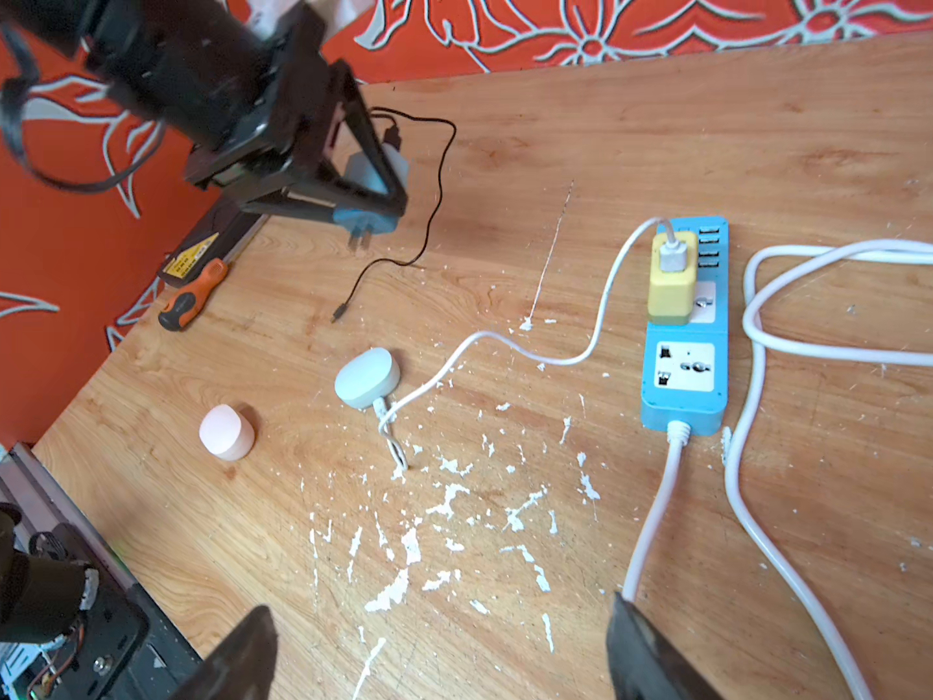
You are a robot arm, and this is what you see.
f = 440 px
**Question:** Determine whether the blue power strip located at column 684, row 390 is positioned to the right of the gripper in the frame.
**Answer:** yes

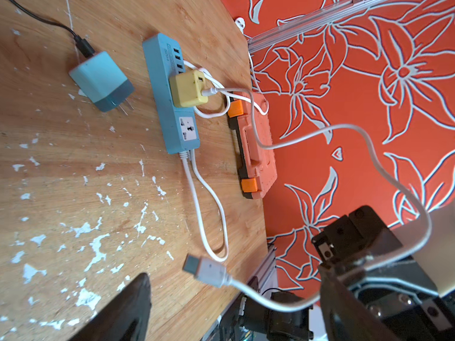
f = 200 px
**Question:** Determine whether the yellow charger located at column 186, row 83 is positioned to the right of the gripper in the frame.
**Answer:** no

